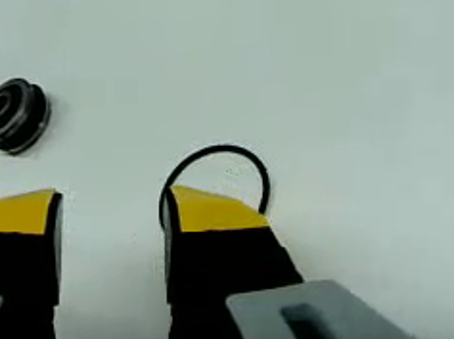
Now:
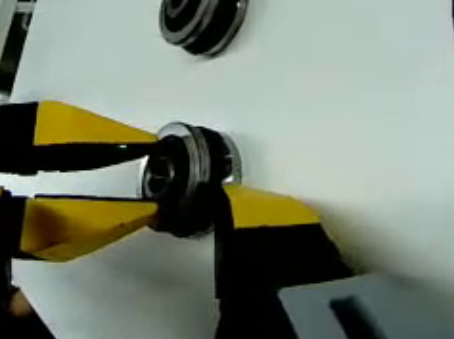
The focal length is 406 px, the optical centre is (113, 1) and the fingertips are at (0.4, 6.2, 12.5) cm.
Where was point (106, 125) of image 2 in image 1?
out of view
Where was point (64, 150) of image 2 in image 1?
out of view
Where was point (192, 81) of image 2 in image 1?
out of view
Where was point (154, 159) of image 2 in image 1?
out of view
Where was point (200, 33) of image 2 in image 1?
[6, 138]
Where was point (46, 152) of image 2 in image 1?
out of view
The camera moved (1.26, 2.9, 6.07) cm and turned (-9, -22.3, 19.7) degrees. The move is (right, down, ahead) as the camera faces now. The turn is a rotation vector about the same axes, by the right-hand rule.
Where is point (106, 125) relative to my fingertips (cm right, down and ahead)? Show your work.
Match in image 1: out of view, so can't triangulate
Estimated depth ≈ 14.7 cm
Right of the camera = (x − centre x) × depth ÷ focal length = (106 − 113) × 14.7 ÷ 406 = -0.3 cm
Down from the camera = (y − centre y) × depth ÷ focal length = (125 − 1) × 14.7 ÷ 406 = 4.5 cm
From the fingertips = (right, down, depth) − fingertips = (-0.3, 4.5, 14.7) − (0.4, 6.2, 12.5) = (-0.7, -1.7, 2.2) cm
Between the fingers? no
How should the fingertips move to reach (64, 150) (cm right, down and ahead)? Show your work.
Match in image 1: out of view, so can't triangulate
Estimated depth ≈ 14.2 cm
Right of the camera ≈ -1.8 cm
Down from the camera ≈ 5.5 cm
From the fingertips = (right, down, depth) − fingertips = (-1.8, 5.5, 14.2) − (0.4, 6.2, 12.5) = (-2.2, -0.7, 1.7) cm
Between the fingers? no
